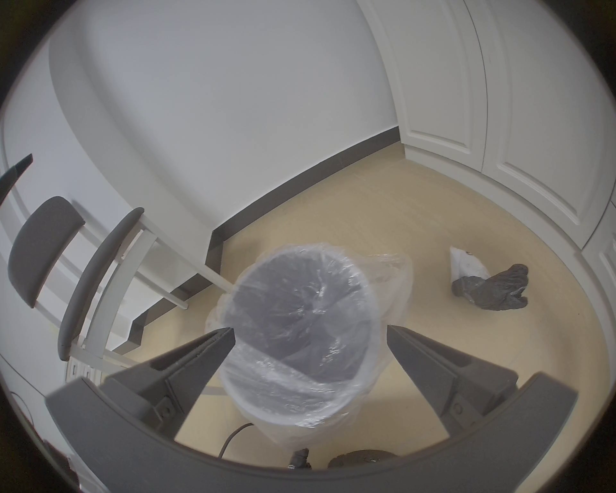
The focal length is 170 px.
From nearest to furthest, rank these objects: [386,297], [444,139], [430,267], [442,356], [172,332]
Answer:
[442,356] → [386,297] → [430,267] → [444,139] → [172,332]

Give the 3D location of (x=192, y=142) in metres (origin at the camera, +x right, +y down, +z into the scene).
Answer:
(-0.499, -0.452, 0.549)

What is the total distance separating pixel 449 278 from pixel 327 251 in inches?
13.46

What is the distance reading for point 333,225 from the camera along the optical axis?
2.009 ft

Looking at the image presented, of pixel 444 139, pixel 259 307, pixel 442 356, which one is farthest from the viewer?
pixel 444 139

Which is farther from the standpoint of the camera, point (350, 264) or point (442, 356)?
point (350, 264)

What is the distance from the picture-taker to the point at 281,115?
0.604 meters

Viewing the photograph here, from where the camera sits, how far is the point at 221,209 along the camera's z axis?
2.596ft

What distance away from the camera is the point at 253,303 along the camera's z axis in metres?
0.274

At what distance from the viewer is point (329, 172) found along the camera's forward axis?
0.850m

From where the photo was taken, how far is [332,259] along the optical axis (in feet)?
0.750

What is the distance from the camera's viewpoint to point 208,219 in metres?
0.797

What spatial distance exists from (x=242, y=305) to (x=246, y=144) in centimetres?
69.3

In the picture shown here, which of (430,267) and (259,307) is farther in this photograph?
(430,267)

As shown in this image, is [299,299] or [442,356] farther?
[299,299]

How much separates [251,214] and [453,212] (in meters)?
0.893

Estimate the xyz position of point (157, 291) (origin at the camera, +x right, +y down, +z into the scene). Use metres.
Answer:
(-0.658, 0.193, 0.556)

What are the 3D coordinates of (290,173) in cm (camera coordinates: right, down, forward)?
(-9.0, -37.3, 79.8)

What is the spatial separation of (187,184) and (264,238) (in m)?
0.461

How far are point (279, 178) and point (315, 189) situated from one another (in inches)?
7.54

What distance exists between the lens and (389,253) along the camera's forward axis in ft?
1.464

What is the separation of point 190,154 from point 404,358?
2.934ft

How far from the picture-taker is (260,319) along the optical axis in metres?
0.278
